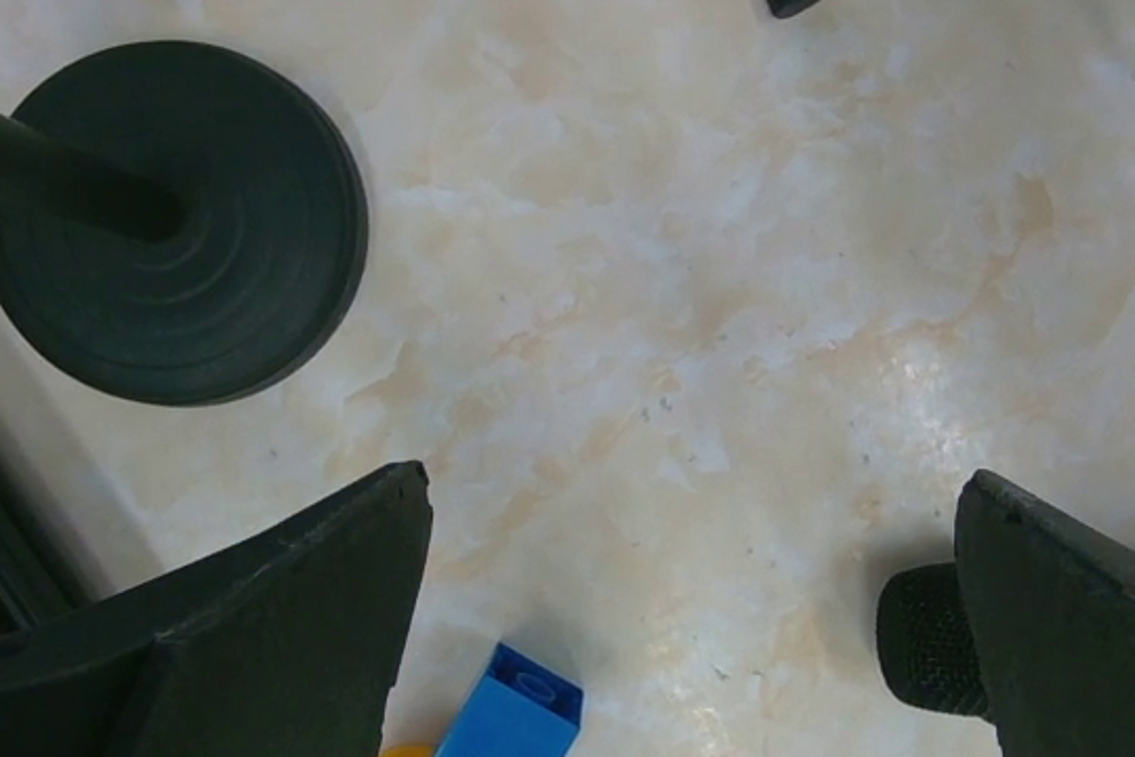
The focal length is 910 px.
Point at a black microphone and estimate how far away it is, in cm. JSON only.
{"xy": [925, 648], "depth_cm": 25.3}
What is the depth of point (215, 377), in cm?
26.7
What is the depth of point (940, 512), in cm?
29.7
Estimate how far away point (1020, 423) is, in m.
0.300
